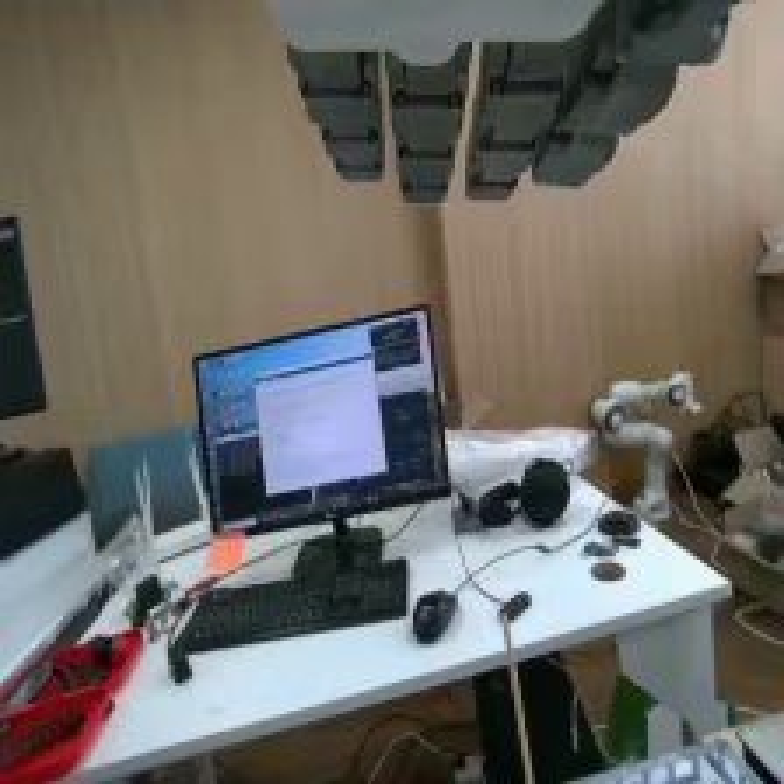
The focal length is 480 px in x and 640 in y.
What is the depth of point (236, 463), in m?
1.079
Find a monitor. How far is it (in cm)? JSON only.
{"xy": [337, 421], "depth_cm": 106.8}
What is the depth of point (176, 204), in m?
2.724
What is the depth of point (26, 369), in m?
1.062
